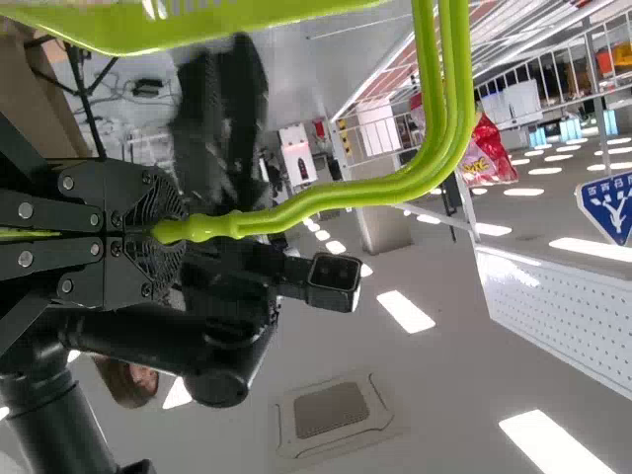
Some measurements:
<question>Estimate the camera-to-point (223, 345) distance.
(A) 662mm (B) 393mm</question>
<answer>B</answer>
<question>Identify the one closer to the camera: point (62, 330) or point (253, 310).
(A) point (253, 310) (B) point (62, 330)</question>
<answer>A</answer>
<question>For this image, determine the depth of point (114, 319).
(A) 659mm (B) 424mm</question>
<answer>B</answer>
